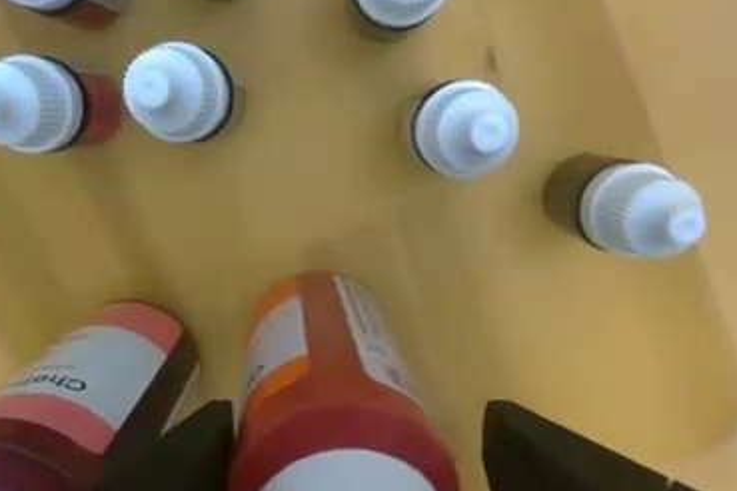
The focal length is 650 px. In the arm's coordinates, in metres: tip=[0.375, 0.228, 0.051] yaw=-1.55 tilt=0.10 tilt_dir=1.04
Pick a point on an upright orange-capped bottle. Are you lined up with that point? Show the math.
Upright orange-capped bottle: pixel (336, 430)
Going straight down, the gripper lands at: (359, 422)
Offset right in the image ≈ -0.003 m
Offset up in the image ≈ 0.011 m
Image right, in the arm's axes = (cos(yaw), sin(yaw)) = (cos(-1.55), sin(-1.55)) = (0.021, -1.000)
Image up, in the arm's axes = (-sin(yaw), cos(yaw)) = (1.000, 0.021)
Move = offset right × image right + offset up × image up = -0.003 × (0.021, -1.000) + 0.011 × (1.000, 0.021) = (0.011, 0.003) m
New position = tip + move = (0.375, 0.228) + (0.011, 0.003) = (0.386, 0.231) m
Distance to move = √(0.011² + 0.003²) = 0.011 m
Lined up (within 0.02 m)? 0.011 < 0.02, so yes
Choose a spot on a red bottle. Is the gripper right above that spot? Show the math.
Red bottle: pixel (38, 430)
Going straight down, the gripper lands at: (359, 422)
Offset right in the image ≈ -0.052 m
Offset up in the image ≈ 0.001 m
Image right, in the arm's axes = (cos(yaw), sin(yaw)) = (cos(-1.55), sin(-1.55)) = (0.021, -1.000)
Image up, in the arm's axes = (-sin(yaw), cos(yaw)) = (1.000, 0.021)
Move = offset right × image right + offset up × image up = -0.052 × (0.021, -1.000) + 0.001 × (1.000, 0.021) = (0.000, 0.052) m
New position = tip + move = (0.375, 0.228) + (0.000, 0.052) = (0.375, 0.280) m
Distance to move = √(0.000² + 0.052²) = 0.052 m
Lined up (within 0.02 m)? 0.052 ≥ 0.02, so no
